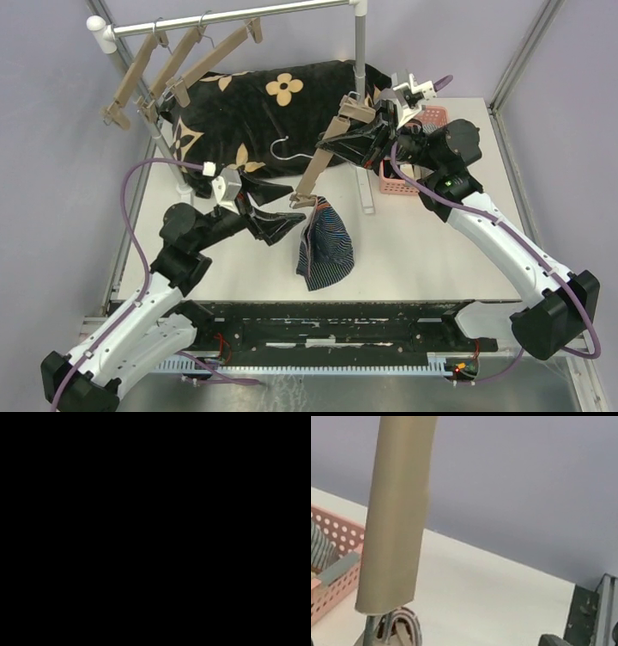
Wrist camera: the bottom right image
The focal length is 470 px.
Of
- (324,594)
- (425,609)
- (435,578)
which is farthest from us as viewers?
(435,578)

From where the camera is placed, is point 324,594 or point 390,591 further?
point 324,594

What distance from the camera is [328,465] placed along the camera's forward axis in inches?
36.70

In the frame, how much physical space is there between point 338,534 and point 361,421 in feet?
0.95

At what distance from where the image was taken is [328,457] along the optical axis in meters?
0.92

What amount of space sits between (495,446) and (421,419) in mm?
698

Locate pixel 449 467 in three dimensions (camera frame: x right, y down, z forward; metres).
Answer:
(-0.028, -0.112, 0.858)

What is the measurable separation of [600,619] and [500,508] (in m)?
0.26

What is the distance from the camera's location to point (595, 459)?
779 mm

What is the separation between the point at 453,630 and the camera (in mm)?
636

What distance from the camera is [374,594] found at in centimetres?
13.4

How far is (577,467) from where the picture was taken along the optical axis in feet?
2.60

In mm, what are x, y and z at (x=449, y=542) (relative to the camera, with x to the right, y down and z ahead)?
(-27, 22, 828)

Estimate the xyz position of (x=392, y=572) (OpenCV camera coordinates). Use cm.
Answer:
(-2.1, 1.2, 13.6)

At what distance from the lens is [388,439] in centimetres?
12.9

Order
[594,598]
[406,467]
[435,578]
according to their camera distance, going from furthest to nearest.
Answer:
[594,598]
[435,578]
[406,467]

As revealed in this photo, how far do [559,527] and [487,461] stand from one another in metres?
0.17

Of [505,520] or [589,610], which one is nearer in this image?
[589,610]

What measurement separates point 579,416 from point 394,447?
67.8 cm

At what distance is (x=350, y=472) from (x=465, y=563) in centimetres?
31.4

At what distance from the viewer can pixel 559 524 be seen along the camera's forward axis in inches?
33.10

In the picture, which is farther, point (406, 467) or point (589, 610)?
point (589, 610)

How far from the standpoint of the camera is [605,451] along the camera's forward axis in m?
0.77
